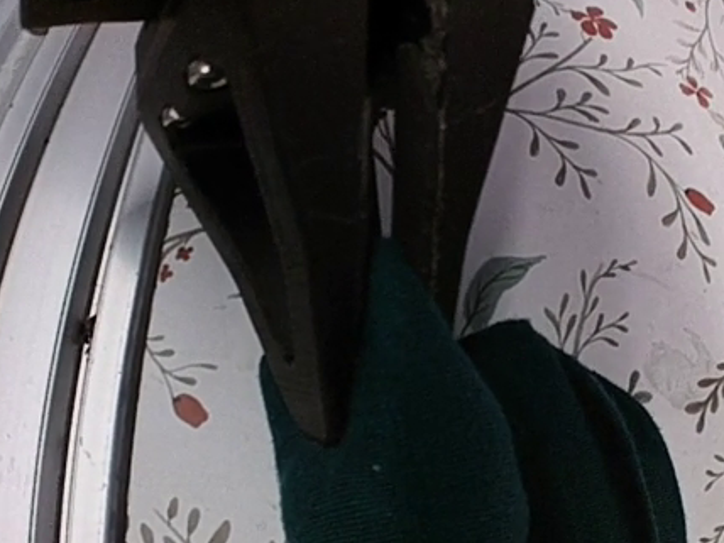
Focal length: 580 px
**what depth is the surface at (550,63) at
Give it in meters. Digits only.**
0.178

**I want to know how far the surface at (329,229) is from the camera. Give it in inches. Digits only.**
3.1

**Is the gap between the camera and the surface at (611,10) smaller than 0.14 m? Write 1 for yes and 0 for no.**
0

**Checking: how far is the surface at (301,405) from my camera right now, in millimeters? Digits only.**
92

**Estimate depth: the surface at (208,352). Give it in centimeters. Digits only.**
12.5

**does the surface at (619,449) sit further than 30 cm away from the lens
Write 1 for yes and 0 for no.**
0

